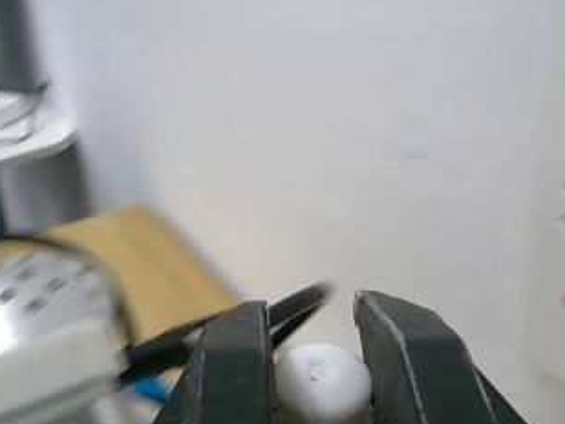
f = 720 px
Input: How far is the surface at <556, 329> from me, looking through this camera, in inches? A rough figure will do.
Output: 9 in
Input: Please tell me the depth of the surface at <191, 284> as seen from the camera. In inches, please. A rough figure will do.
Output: 25 in
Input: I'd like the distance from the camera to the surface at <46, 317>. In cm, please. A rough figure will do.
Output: 24 cm
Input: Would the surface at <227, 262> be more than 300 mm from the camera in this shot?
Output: yes
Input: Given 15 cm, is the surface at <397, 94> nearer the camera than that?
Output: no
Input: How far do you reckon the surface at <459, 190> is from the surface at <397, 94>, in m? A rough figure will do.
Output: 0.05 m
